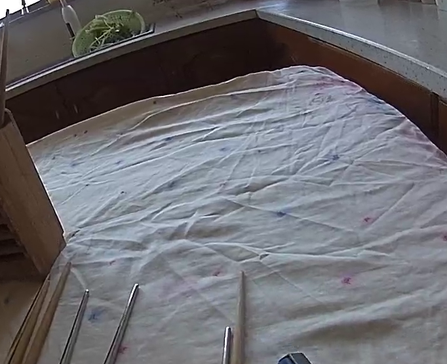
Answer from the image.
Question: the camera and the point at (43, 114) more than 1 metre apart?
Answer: yes

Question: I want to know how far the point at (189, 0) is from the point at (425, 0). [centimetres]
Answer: 100.7

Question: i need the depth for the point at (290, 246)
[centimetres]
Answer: 29.8

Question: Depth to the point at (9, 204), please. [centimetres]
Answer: 29.6

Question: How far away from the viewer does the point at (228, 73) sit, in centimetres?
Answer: 133.4

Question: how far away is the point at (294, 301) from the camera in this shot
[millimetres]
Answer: 250

